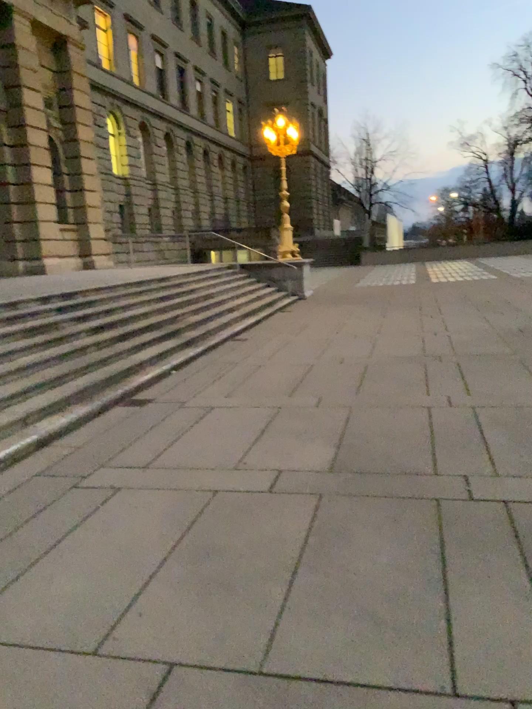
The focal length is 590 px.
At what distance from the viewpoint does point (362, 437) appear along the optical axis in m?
4.99

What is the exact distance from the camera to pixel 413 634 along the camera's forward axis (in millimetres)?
2492

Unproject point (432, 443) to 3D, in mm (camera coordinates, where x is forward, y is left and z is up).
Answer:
(4723, -1342, -773)

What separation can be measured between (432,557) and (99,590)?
172 centimetres

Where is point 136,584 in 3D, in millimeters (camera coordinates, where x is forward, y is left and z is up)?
(3018, 661, -1218)

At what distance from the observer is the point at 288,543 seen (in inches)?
131

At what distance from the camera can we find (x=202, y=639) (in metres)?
2.55

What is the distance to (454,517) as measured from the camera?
11.5ft

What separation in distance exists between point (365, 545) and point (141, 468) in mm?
2051

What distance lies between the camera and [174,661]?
2.43 metres

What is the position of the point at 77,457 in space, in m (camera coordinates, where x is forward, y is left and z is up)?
(4.90, 1.56, -0.92)

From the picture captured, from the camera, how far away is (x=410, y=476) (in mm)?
4121

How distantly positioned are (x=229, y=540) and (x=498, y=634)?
152 cm

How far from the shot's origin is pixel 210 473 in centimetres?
444

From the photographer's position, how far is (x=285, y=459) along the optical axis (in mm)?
4633

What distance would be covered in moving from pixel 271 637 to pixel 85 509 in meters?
1.89
